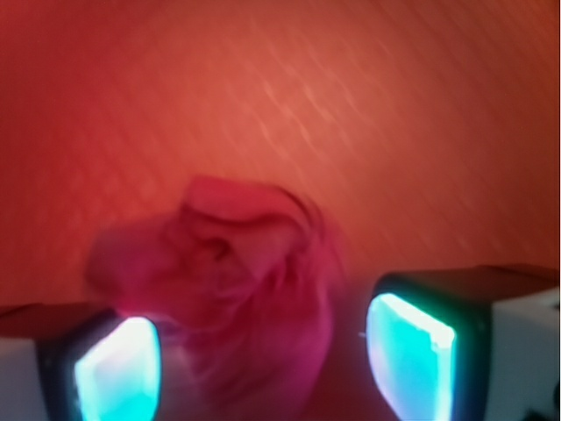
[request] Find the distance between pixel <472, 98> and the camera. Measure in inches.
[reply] 3.4 inches
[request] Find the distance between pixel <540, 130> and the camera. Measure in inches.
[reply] 3.4 inches
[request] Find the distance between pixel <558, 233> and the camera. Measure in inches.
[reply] 3.4 inches
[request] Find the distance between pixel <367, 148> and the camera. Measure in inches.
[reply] 3.4 inches
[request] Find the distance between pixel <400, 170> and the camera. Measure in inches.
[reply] 3.4 inches
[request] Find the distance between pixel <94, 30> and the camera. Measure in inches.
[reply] 3.5 inches
